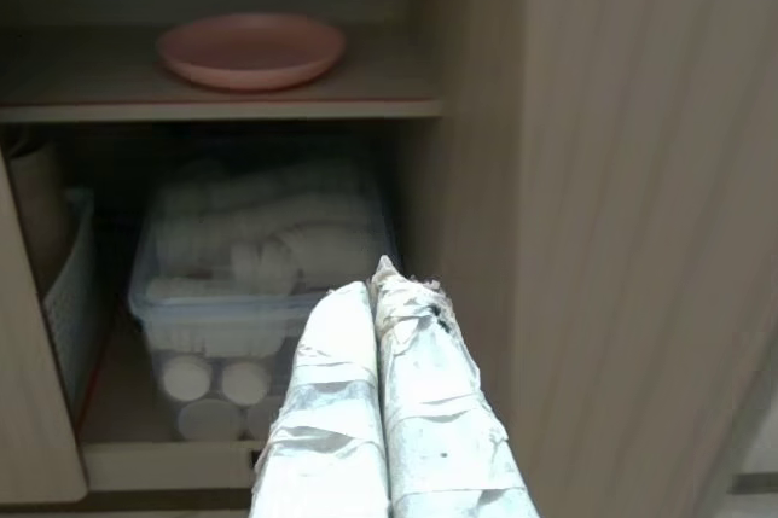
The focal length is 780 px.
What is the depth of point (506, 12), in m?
0.55
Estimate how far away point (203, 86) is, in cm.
79.2
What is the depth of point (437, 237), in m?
0.79
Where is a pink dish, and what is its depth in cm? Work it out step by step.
Location: (244, 50)
Endpoints: (158, 52), (342, 52)
Size in the image = 342 − 158 = 184 px
Physical size ≈ 19.3 cm
Depth = focal length × physical size / size in the image = 780 × 19.3 / 184 = 81.8 cm
